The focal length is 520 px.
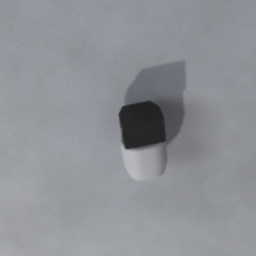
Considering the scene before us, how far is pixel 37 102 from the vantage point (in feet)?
0.72

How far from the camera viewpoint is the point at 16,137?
0.23 m

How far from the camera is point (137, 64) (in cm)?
21.8

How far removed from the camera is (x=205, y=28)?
0.21 meters
